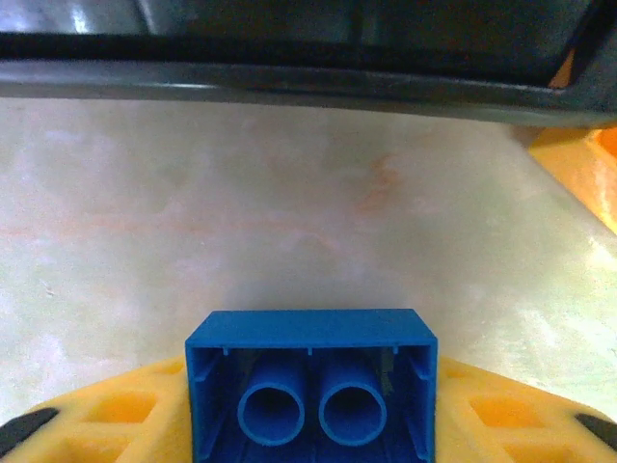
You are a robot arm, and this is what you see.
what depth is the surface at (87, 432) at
2.3 inches
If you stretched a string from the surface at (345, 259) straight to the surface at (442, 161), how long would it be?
1.3 inches
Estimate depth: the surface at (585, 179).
3.0 inches
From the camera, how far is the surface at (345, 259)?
3.6 inches
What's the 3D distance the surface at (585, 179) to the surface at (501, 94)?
1.4 inches
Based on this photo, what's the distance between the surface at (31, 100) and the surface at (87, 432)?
3.1 inches
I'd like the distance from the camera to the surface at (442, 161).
3.5 inches
